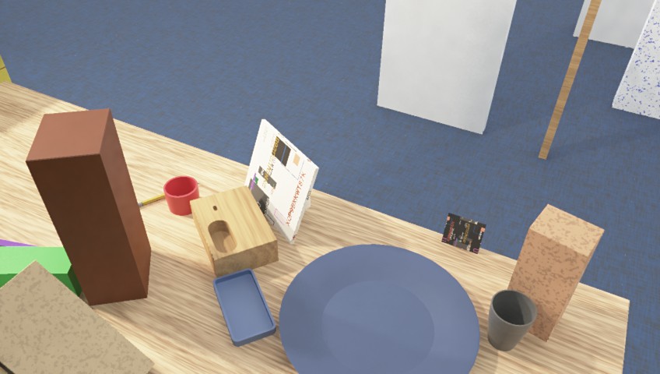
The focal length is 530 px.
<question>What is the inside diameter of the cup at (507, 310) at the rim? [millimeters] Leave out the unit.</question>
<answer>50</answer>
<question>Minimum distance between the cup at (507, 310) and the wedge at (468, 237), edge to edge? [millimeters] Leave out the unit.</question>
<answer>126</answer>
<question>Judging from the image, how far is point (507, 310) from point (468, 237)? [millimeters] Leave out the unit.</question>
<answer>139</answer>
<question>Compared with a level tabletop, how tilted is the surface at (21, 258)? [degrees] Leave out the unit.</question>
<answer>0</answer>
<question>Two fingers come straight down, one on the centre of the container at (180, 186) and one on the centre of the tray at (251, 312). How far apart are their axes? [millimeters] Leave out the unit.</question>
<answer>234</answer>
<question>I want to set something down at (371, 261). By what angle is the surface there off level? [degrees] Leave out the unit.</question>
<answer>20</answer>
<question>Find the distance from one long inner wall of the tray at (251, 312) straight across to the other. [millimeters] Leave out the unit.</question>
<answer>51</answer>
